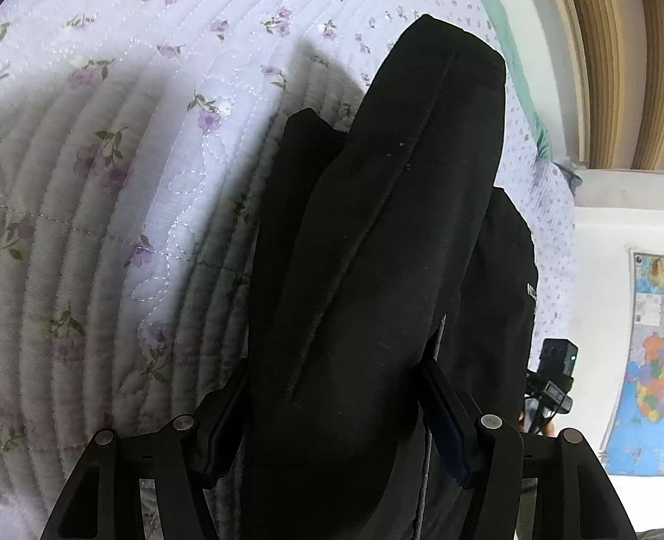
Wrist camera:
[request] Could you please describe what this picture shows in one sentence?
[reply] A wide-angle view from a gripper shows a black garment lying on a pale quilted bedspread with purple flowers, with a colorful map on the wall at the right.
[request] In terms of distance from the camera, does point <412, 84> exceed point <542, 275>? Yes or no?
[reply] No
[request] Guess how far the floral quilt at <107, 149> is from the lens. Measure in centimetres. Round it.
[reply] 8
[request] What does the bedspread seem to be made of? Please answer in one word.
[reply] Fabric
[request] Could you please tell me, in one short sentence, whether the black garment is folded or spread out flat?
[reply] The black garment looks folded over on itself.
